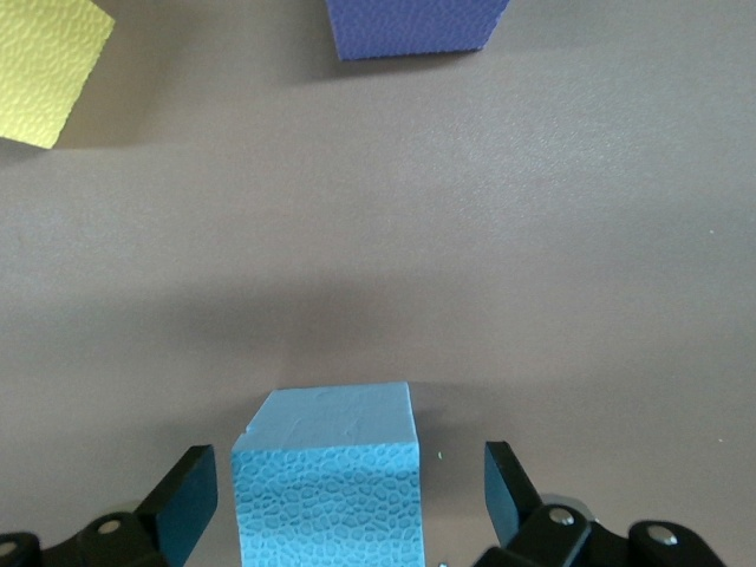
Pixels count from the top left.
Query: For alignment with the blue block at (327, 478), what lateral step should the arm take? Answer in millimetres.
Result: 6 millimeters to the left
